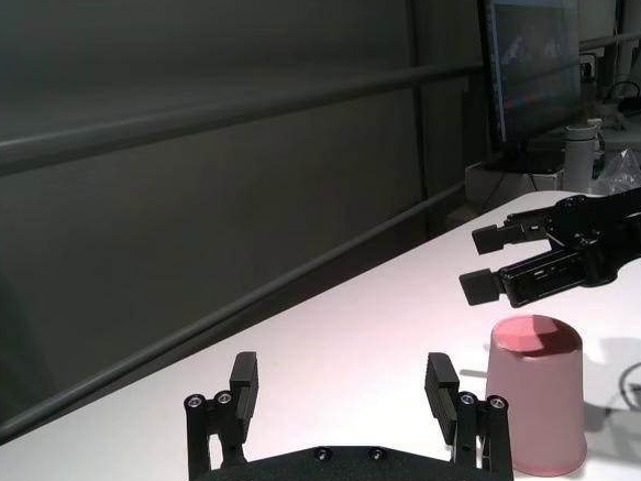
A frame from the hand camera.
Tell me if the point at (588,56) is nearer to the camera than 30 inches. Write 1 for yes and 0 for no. 0
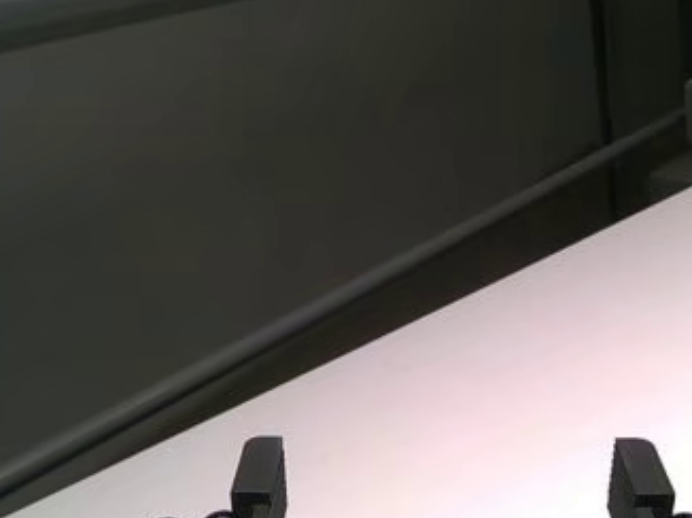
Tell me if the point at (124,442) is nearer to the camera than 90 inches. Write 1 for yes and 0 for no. 1
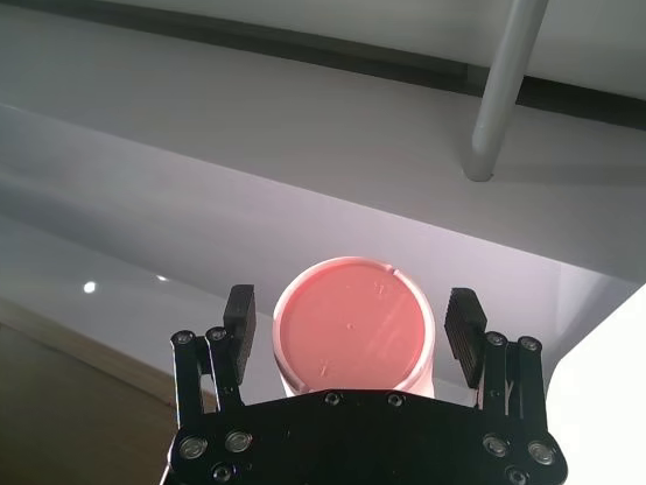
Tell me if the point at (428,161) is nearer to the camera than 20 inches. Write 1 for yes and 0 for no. 0
